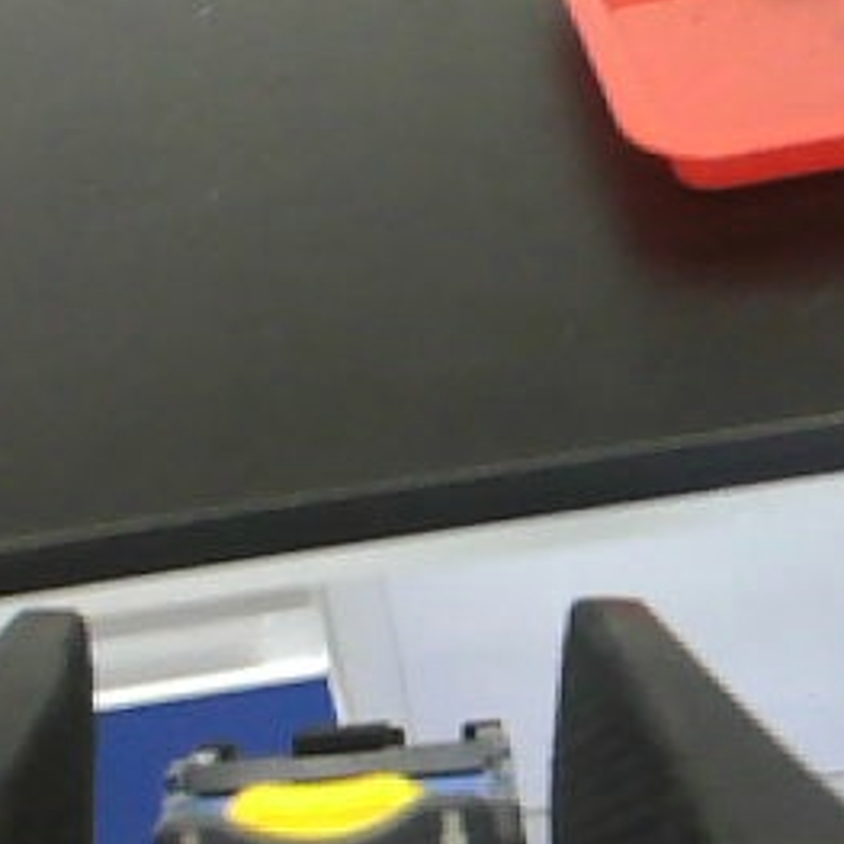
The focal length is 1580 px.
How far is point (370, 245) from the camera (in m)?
0.62
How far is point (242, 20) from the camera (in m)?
0.81
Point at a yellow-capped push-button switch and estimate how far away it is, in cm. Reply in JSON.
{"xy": [290, 810], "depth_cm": 13.1}
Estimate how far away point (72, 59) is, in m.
0.80
